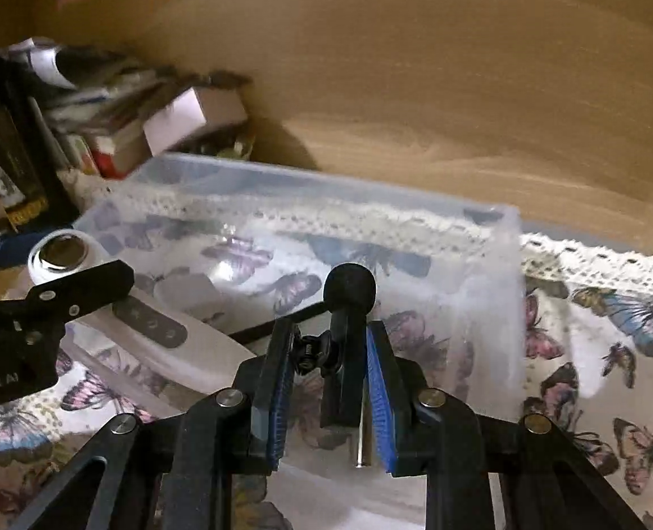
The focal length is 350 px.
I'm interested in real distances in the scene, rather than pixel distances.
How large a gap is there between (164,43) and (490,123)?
1.072 ft

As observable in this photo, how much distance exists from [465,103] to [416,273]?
0.147 meters

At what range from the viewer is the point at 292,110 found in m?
0.304

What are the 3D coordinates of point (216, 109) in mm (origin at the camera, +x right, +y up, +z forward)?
(-95, 133, 269)

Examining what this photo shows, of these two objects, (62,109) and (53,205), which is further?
(53,205)

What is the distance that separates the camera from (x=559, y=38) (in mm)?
180

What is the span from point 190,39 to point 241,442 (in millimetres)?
348

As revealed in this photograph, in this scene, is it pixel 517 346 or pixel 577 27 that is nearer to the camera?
pixel 517 346

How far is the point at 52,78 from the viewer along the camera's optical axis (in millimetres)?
207

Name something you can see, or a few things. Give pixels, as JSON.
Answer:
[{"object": "black ball-headed mount", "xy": [347, 325]}]

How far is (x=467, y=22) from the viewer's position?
0.202m

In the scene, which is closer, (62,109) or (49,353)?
(49,353)

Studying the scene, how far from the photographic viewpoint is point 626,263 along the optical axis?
20.9 cm

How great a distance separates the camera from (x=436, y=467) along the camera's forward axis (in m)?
0.059

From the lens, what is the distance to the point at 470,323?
0.208 m

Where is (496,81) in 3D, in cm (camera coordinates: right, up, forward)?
(13.6, 14.5, 22.8)

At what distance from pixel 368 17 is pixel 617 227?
31.2cm

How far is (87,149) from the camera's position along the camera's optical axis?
257 millimetres
